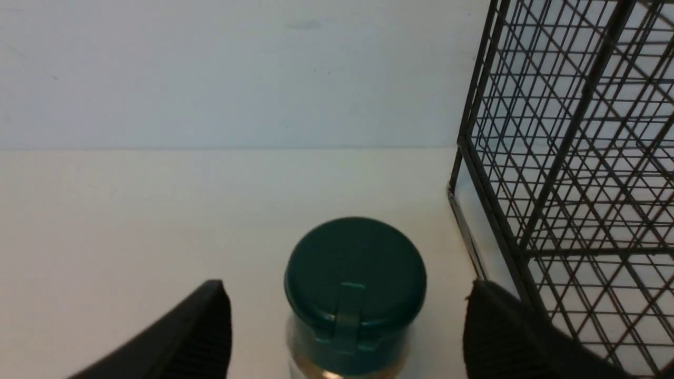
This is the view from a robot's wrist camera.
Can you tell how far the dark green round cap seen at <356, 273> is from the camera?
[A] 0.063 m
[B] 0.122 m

B

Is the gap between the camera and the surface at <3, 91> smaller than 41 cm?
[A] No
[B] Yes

B

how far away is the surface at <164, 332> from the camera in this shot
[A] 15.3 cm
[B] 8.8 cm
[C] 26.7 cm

B

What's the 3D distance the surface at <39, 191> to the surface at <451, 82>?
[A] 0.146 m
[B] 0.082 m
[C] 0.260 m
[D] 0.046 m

C

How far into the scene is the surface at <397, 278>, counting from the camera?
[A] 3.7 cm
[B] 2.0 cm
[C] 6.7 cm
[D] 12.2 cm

D

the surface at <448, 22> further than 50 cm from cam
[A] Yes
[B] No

B

